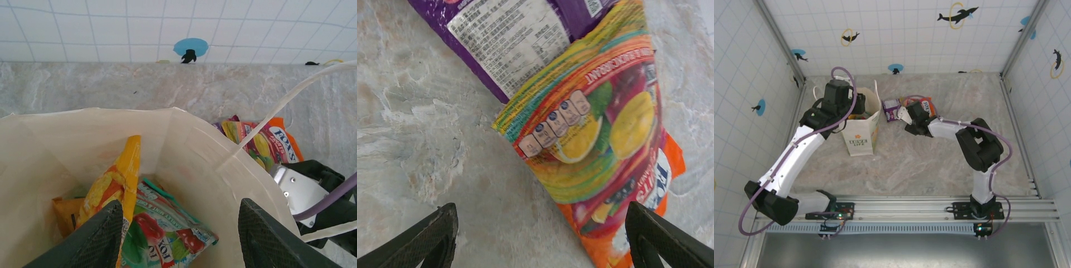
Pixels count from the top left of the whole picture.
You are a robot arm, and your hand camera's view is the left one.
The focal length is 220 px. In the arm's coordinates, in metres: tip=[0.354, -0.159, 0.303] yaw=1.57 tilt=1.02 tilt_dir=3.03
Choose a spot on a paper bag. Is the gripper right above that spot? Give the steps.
Paper bag: at (190, 156)
Where the gripper would land: (156, 241)
Gap right in the image ≈ 0.025 m
Gap up in the image ≈ 0.071 m
Image right, in the arm's axes = (cos(yaw), sin(yaw)) = (cos(1.57), sin(1.57)) = (0.001, 1.000)
Image up, in the arm's axes = (-sin(yaw), cos(yaw)) = (-1.000, 0.001)
Move = gap right · image right + gap up · image up = 0.025 · (0.001, 1.000) + 0.071 · (-1.000, 0.001) = (-0.071, 0.025) m
New position = tip + move = (0.354, -0.159) + (-0.071, 0.025) = (0.283, -0.134) m
Distance to move = √((-0.071)² + 0.025²) = 0.075 m
Lined up (within 0.02 m)? 0.075 ≥ 0.02, so no
